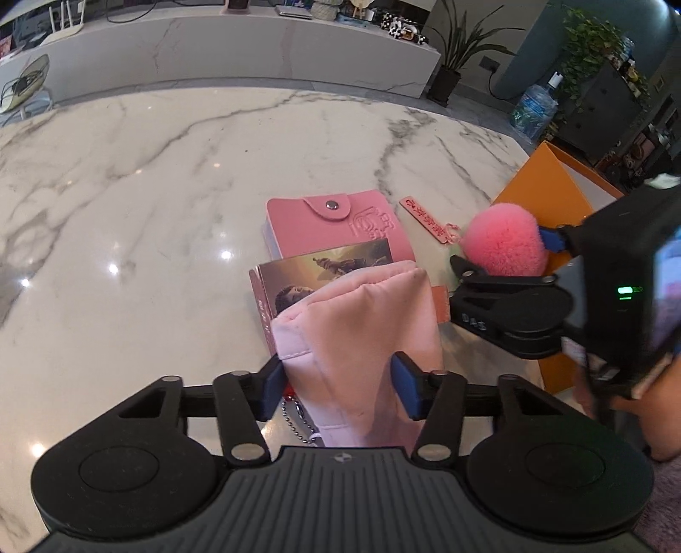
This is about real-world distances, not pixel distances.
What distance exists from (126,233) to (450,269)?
0.882ft

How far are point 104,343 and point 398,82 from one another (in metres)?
1.659

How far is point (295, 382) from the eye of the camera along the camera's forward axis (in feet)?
0.434

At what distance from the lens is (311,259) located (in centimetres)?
17.5

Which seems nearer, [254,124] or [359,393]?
[359,393]

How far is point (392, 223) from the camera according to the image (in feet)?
0.805

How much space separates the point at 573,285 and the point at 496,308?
0.049 meters

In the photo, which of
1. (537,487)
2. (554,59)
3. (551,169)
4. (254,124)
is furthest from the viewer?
(554,59)

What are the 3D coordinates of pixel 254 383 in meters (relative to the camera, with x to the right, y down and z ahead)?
(-0.030, 0.034, 0.103)

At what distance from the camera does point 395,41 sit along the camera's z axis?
113.3 centimetres

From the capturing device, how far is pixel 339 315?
0.438ft

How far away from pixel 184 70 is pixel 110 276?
1286 millimetres

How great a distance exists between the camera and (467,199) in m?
0.341

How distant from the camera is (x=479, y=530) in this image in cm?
3.7

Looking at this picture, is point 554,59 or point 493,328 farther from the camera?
point 554,59

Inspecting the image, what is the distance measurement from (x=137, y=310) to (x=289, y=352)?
0.384 ft

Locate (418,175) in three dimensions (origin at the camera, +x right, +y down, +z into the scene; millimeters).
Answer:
(84, -121, 333)

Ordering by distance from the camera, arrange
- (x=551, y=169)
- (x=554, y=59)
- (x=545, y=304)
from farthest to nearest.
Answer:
(x=554, y=59), (x=551, y=169), (x=545, y=304)

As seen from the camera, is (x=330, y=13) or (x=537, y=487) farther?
(x=330, y=13)

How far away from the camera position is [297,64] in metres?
1.138

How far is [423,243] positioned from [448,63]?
5.551 ft

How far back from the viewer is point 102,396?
5.42 inches

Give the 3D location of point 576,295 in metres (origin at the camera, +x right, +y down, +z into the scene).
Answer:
(0.123, 0.006, 0.134)
